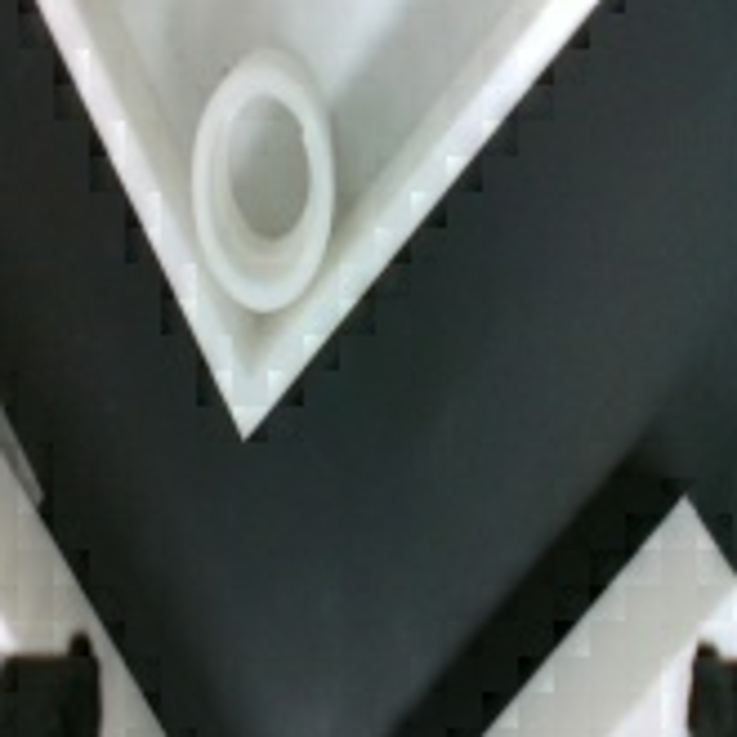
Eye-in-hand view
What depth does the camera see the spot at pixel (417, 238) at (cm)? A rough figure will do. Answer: 19 centimetres
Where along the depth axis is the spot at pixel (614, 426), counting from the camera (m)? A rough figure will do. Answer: 0.21 metres
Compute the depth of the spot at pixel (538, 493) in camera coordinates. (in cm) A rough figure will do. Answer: 21 centimetres
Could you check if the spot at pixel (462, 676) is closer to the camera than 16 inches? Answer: yep
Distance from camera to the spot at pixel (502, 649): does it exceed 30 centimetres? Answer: nope
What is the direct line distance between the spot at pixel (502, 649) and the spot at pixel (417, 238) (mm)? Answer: 78 millimetres
